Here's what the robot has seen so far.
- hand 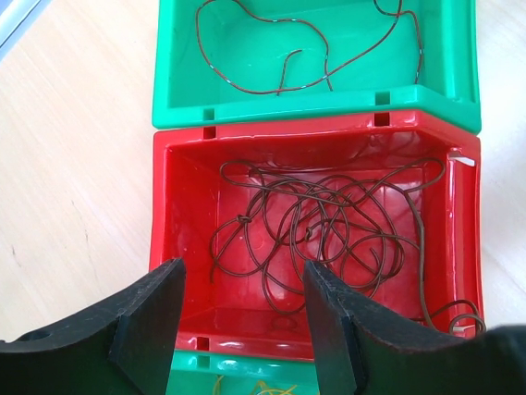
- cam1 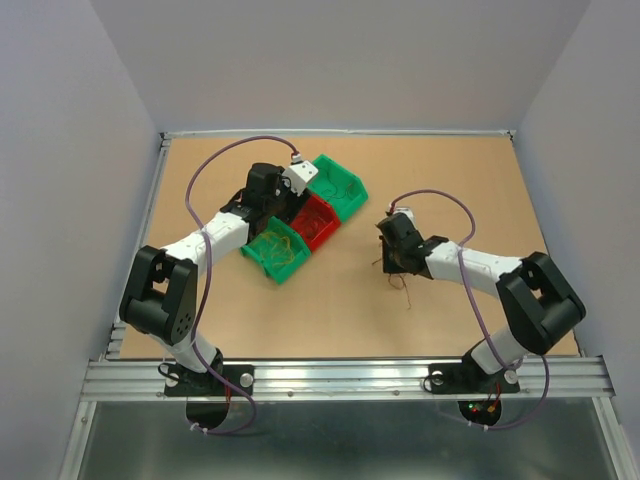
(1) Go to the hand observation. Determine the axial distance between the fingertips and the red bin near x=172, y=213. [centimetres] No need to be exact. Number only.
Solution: 5
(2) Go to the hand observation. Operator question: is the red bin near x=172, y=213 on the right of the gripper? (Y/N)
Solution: N
